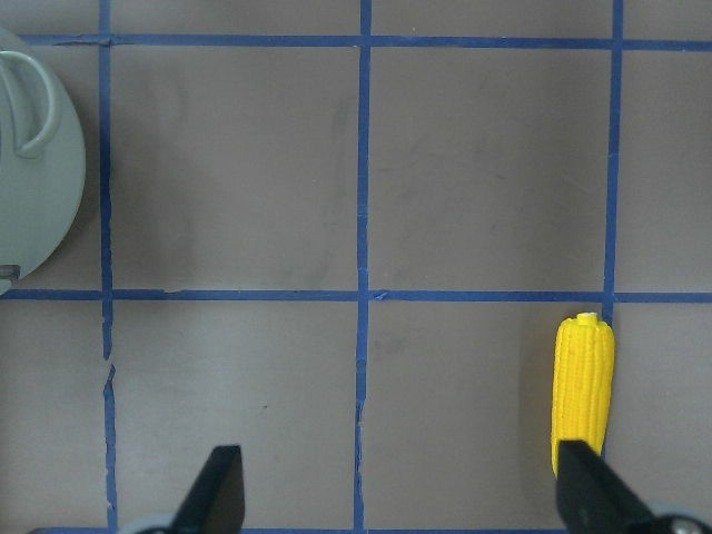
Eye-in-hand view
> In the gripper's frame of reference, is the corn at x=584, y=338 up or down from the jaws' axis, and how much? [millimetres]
down 35 millimeters
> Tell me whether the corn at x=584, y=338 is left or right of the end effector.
right
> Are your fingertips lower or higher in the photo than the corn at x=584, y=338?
lower
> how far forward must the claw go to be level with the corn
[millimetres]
298 millimeters
